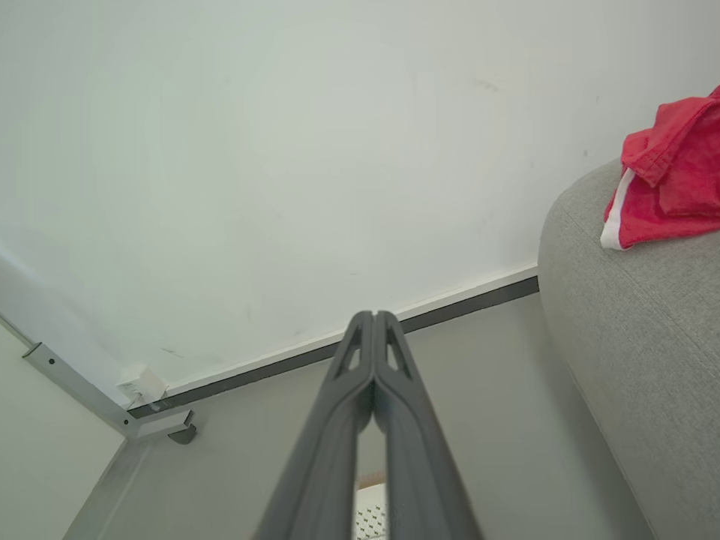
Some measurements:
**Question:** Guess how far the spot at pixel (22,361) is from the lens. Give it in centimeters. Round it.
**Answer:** It's about 75 cm away.

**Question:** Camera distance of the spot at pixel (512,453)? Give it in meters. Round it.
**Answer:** About 0.52 m.

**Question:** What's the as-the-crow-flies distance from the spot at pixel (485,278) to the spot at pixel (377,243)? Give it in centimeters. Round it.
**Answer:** 24 cm or so.

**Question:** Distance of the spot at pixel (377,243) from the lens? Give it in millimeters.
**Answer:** The depth is 740 mm.

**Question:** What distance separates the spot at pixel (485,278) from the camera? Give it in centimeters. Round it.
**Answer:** Roughly 76 cm.

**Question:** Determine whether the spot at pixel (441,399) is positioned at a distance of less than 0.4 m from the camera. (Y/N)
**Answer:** N

